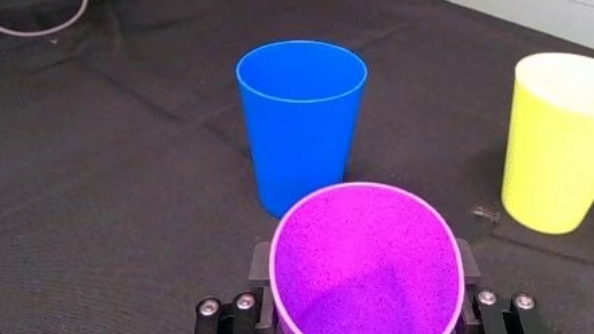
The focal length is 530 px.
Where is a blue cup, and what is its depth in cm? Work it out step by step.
Pixel: (299, 118)
Edges: (247, 134), (358, 114)
Span in pixels = sqrt((358 - 247)^2 + (134 - 114)^2) = 113 px
Physical span ≈ 5.5 cm
Distance from the camera = focal length * physical span / span in pixels = 530 * 5.5 / 113 = 25.8 cm
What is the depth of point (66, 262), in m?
0.250
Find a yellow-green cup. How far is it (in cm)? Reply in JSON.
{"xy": [570, 140], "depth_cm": 24.3}
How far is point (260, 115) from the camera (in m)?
0.243
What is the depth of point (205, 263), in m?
0.253
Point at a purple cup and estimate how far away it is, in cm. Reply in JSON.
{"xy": [363, 278], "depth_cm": 18.5}
